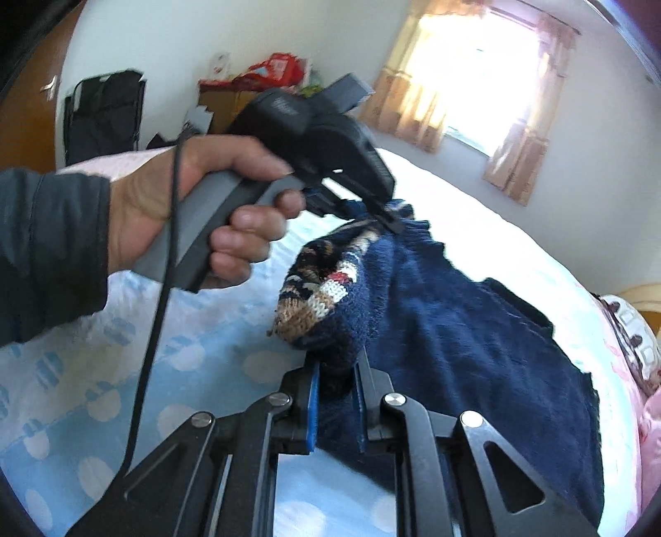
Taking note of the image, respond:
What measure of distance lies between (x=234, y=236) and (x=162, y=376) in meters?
0.101

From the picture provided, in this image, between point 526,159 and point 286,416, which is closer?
point 286,416

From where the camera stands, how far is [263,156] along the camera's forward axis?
123mm

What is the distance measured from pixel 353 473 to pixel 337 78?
8.796ft

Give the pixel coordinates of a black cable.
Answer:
(159, 316)

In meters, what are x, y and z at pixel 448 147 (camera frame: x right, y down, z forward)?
(0.915, -1.088, 1.637)

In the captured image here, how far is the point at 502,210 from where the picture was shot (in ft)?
5.203

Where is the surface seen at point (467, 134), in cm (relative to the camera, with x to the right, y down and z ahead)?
(108.8, -121.5, 156.6)

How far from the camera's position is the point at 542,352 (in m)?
0.213

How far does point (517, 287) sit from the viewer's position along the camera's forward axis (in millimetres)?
409

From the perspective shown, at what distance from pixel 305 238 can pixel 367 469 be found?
254 millimetres

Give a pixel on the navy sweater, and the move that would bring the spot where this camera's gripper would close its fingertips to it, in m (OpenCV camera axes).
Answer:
[462, 346], offset (0.111, 0.018, 0.065)

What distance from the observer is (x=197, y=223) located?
0.389 ft

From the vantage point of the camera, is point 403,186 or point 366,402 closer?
point 366,402

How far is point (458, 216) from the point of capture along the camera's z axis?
61.5 centimetres

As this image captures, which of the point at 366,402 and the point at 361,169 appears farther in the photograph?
the point at 361,169

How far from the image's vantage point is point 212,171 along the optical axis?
0.122 m

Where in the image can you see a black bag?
(103, 116)

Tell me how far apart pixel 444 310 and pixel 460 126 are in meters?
2.093

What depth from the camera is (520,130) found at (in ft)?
3.904
